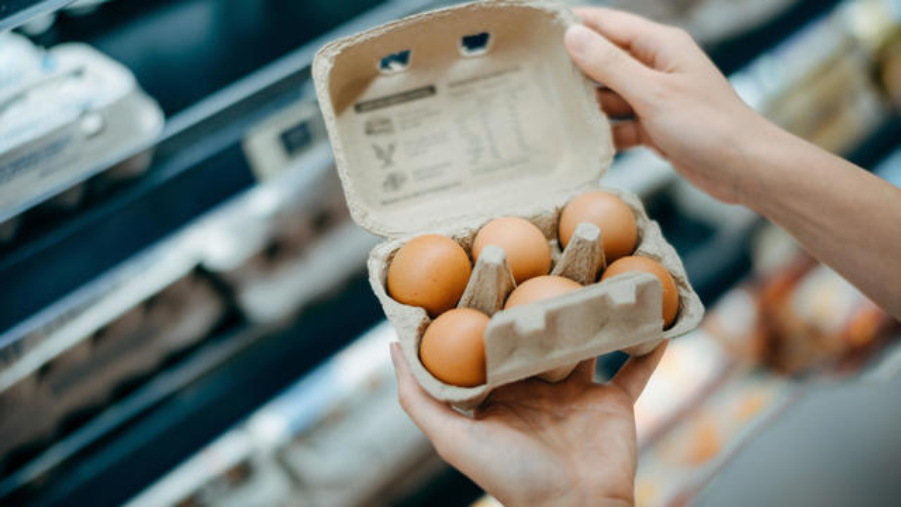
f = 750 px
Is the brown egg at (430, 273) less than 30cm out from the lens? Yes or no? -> No
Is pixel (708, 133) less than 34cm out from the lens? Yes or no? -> No
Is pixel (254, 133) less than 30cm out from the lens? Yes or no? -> No
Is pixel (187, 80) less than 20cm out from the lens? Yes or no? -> No
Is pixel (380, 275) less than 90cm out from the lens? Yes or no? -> Yes
